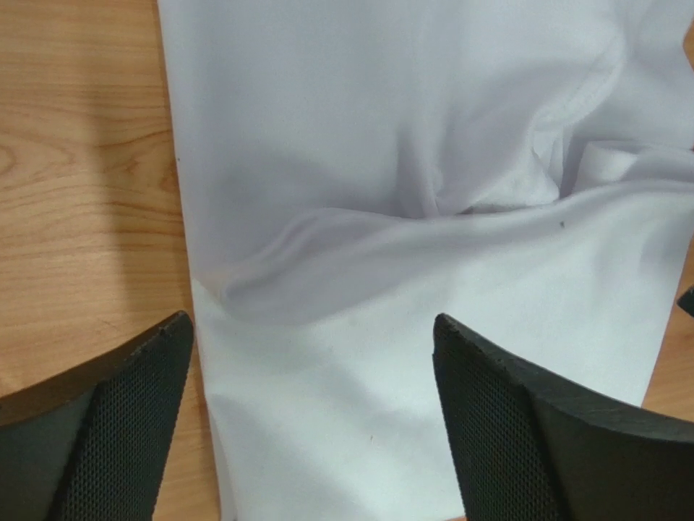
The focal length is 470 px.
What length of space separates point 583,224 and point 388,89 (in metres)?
0.11

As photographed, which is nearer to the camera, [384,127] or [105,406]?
[105,406]

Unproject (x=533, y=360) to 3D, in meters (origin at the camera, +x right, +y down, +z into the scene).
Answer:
(0.098, 0.053, 0.253)

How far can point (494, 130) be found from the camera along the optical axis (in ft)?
0.63

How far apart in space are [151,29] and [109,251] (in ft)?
0.27

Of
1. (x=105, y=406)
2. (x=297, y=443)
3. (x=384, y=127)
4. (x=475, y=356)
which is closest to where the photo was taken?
(x=105, y=406)

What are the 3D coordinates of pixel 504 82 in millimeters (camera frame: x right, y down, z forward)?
(64, -72, 196)

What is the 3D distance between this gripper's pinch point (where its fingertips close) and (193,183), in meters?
0.07

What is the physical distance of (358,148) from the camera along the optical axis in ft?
0.63

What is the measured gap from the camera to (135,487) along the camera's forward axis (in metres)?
0.10

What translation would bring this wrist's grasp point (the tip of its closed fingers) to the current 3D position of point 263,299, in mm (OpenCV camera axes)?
(-23, -5, 40)

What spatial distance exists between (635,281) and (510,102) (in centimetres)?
13.2

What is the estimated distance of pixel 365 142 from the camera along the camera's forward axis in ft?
0.62

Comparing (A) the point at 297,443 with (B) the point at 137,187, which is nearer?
(B) the point at 137,187

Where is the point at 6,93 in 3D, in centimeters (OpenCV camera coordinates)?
(-11.3, -5.5, 14.7)

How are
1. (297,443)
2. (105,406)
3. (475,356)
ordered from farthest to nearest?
(297,443)
(475,356)
(105,406)

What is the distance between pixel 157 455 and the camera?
0.11 meters

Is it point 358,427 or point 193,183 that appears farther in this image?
point 358,427

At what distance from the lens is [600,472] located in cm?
6.5

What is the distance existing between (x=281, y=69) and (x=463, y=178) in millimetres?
83

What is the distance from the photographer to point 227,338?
19.2 centimetres

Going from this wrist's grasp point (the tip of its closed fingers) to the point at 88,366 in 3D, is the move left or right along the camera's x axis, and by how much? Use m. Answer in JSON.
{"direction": "left", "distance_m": 0.043}

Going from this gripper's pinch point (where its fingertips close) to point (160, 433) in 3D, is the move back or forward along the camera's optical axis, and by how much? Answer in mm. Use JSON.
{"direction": "back", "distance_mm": 32}

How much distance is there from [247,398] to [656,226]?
0.21 meters

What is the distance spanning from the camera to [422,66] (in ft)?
0.61

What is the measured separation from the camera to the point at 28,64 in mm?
146

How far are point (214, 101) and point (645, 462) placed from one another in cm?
16.2
